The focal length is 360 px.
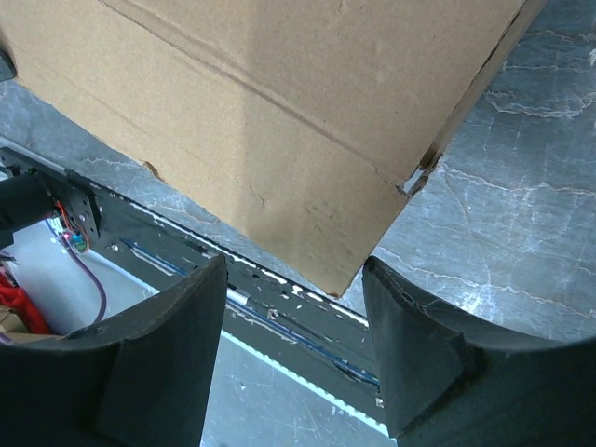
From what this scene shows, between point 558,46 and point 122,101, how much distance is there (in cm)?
18.6

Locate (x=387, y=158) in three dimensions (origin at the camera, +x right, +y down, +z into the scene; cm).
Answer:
(2.7, -2.0, 11.1)

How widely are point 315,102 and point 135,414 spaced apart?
0.09m

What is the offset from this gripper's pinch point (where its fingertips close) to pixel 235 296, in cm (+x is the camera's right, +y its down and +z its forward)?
(-6.2, 5.6, 22.1)

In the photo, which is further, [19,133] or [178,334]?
[19,133]

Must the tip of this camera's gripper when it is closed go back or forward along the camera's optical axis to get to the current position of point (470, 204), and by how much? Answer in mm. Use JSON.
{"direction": "forward", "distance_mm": 56}

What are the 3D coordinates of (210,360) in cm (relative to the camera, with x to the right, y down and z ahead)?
(-2.9, 4.5, 12.0)

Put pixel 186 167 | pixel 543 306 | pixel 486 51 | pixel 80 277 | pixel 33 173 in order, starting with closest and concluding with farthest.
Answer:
1. pixel 486 51
2. pixel 186 167
3. pixel 543 306
4. pixel 33 173
5. pixel 80 277

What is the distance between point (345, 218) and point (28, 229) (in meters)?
0.65

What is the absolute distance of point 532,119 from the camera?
0.563 feet

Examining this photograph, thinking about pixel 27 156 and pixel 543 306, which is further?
pixel 27 156

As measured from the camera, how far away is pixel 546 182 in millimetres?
180

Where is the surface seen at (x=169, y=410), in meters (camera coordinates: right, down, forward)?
(-0.029, 0.042, 0.082)

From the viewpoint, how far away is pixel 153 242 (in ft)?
1.32

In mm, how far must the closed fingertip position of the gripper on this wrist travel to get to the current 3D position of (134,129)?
87

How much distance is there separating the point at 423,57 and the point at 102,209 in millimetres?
428

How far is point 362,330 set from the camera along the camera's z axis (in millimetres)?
296

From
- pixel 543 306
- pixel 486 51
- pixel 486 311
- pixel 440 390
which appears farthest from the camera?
pixel 486 311

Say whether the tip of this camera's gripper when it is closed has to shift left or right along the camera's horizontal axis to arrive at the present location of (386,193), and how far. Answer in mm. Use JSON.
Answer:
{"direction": "right", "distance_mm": 30}

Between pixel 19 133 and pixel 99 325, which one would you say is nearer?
pixel 99 325

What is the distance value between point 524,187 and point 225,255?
0.25 m

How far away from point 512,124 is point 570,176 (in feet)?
0.12

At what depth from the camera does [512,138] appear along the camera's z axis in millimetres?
179

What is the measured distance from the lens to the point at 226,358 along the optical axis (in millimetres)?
433

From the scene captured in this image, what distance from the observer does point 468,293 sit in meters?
0.23

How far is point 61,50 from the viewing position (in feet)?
0.49

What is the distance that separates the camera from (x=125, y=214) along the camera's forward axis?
40.8 centimetres
